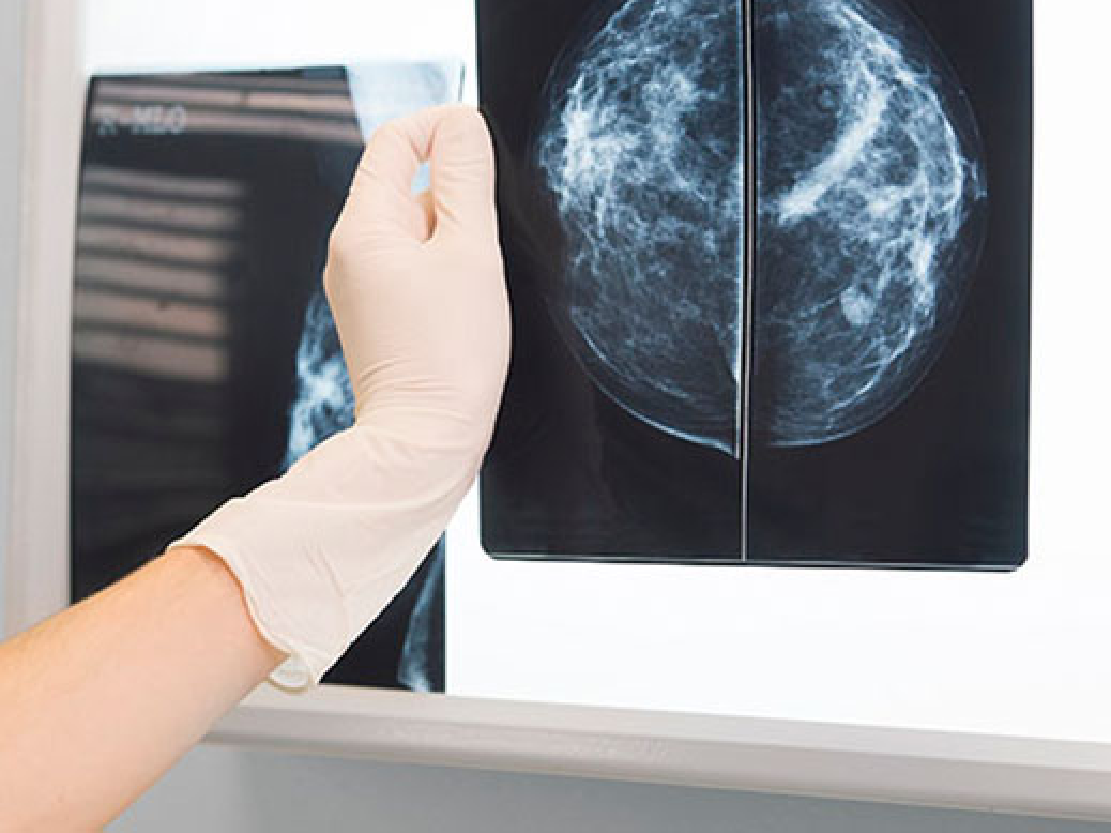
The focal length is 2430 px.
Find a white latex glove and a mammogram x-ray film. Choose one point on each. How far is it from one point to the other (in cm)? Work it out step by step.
White latex glove: pixel (399, 390), depth ~ 83.5 cm
Mammogram x-ray film: pixel (225, 313), depth ~ 90.8 cm
Difference in the image plane ~ 6.9 cm
Depth difference = 90.8 - 83.5 = 7.3 cm
Distance = sqrt(difference in the image plane**2 + depth difference**2) = sqrt(6.9**2 + 7.3**2) = 10.0 cm
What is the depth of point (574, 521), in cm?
85.1
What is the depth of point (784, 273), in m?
0.824
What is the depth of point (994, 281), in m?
0.807
